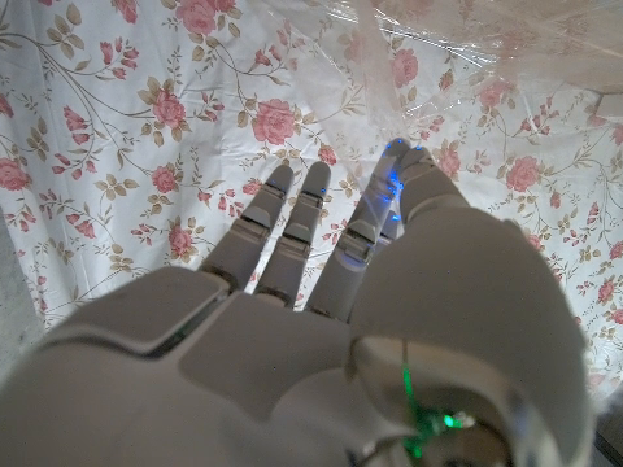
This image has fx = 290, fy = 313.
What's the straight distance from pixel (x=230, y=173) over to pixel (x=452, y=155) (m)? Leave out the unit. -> 0.49
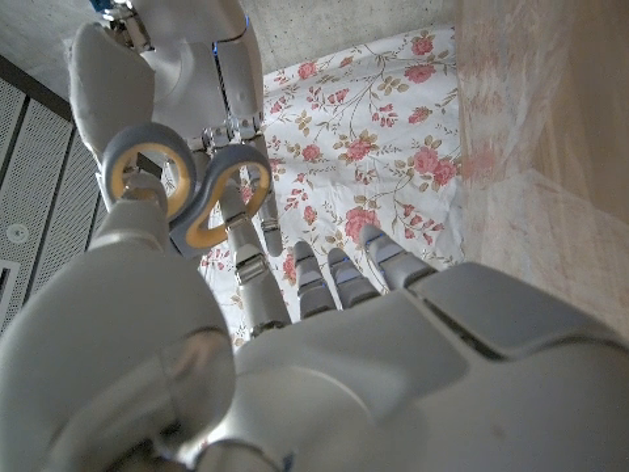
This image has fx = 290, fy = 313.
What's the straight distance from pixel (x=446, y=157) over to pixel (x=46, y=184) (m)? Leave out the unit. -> 1.53
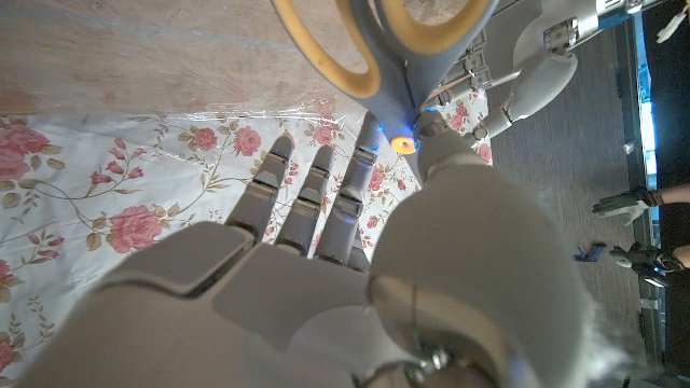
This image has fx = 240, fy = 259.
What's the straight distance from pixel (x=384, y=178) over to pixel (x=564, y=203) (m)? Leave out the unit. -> 1.45
